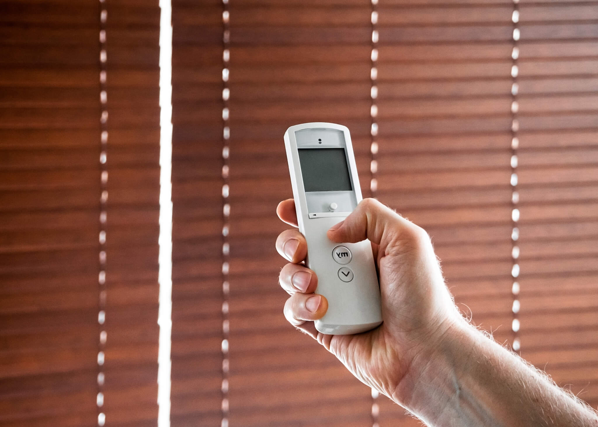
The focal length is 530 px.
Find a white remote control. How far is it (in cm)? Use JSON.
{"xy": [326, 210], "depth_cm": 37.1}
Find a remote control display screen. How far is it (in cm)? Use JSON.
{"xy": [325, 170], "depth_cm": 38.2}
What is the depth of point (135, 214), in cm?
49.1
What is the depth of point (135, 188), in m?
0.492
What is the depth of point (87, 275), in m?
0.485
